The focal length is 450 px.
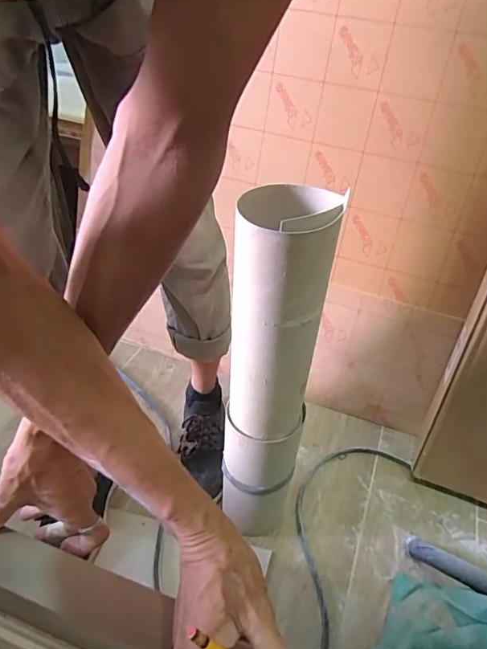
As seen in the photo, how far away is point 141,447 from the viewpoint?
12.48 inches

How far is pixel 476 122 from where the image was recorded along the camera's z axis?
0.760m

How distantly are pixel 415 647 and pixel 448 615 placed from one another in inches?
4.58

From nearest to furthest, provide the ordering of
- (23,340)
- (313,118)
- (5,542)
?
(23,340) → (5,542) → (313,118)

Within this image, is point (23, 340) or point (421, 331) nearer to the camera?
point (23, 340)

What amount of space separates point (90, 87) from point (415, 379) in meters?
0.768

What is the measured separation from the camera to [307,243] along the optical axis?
0.421 m

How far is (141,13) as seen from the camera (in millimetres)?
448

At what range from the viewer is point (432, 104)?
776mm

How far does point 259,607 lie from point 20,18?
1.779ft

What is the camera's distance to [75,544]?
1.392 feet

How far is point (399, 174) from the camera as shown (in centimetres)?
83.5

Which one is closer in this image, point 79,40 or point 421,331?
point 79,40

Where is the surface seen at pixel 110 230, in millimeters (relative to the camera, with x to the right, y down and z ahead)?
(-90, -64, 317)

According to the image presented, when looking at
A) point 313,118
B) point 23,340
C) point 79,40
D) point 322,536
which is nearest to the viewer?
point 23,340

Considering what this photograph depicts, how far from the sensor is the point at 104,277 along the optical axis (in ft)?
1.078

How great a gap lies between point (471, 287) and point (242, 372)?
0.532 metres

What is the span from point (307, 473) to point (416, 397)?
28.9 centimetres

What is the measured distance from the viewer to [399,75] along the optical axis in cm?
78.2

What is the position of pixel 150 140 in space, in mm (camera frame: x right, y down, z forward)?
(-57, -113, 290)

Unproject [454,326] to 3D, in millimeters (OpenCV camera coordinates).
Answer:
(419, 5, 860)

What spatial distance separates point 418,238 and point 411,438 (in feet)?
1.407

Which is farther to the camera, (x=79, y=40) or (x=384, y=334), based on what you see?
(x=384, y=334)
